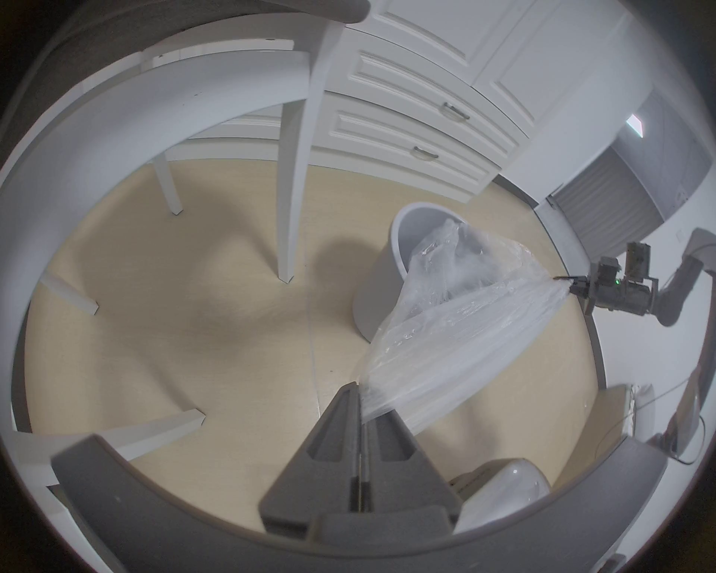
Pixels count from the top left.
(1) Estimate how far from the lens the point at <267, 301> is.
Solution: ~37.7 centimeters.
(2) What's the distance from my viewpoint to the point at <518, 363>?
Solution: ~55.5 centimeters.
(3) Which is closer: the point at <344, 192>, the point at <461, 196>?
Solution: The point at <344, 192>.
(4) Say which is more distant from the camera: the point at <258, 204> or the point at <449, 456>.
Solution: The point at <258, 204>.
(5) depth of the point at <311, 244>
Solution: ~47.1 centimeters.
